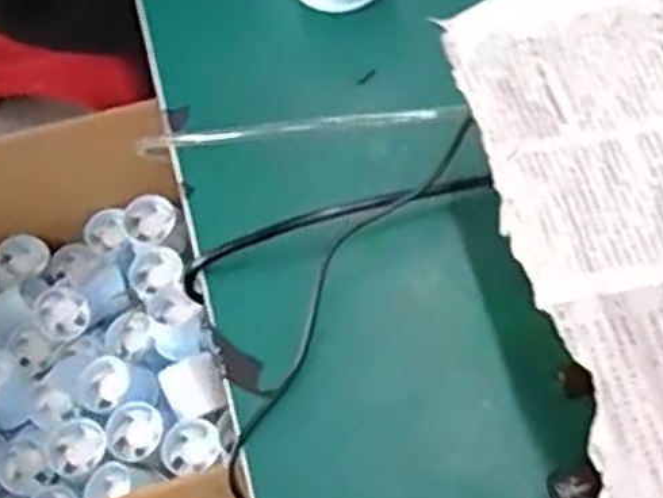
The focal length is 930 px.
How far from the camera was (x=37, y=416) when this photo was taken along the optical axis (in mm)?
916

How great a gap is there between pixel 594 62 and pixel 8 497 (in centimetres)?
72.9

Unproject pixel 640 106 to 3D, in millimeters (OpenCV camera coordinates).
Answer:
(126, -58, 366)

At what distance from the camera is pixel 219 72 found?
0.531 meters

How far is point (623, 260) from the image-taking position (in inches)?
13.11

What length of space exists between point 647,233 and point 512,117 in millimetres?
69

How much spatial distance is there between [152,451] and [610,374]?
0.610 meters

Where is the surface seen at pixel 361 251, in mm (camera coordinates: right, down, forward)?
(16, 1, 446)

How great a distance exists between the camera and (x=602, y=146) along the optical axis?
358 mm

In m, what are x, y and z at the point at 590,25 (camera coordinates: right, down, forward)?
(0.110, -0.095, 0.381)

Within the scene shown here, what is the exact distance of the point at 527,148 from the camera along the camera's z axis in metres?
0.353

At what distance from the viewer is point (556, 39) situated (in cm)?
37.9

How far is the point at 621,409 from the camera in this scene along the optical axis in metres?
0.305

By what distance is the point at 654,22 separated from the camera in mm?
381

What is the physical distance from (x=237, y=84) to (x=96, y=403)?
18.36 inches

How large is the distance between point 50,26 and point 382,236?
1.672ft

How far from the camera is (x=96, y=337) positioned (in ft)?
3.131

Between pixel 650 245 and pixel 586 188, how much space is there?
3.3 cm
